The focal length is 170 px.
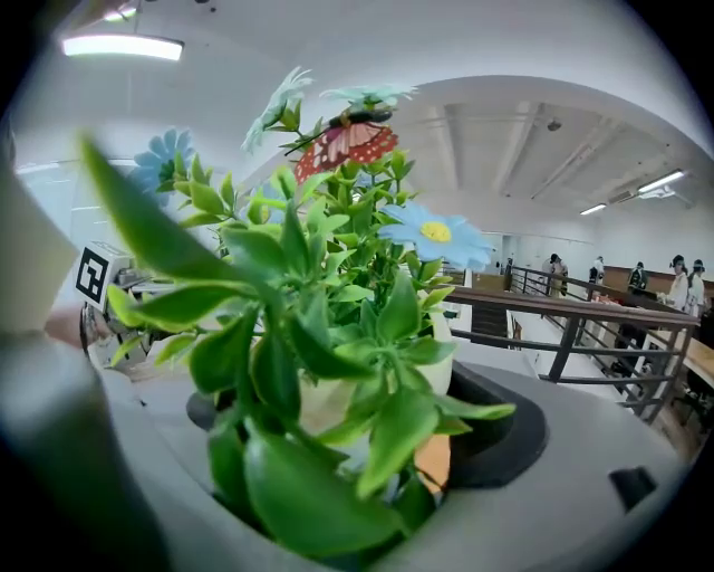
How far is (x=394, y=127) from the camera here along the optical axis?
2631 mm

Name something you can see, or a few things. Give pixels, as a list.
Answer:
- white pot [319,403]
- leaves [324,291]
